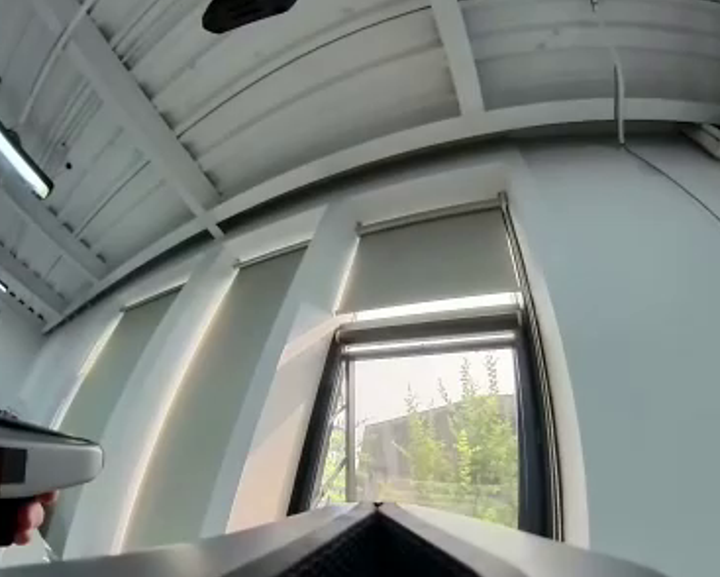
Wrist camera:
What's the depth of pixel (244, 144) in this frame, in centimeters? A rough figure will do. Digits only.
176

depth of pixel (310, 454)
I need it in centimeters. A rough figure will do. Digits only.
88

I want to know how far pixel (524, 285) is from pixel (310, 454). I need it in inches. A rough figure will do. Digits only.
38

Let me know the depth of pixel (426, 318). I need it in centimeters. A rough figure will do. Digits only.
109

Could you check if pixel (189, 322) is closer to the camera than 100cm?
no

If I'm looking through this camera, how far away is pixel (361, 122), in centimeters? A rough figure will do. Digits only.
155

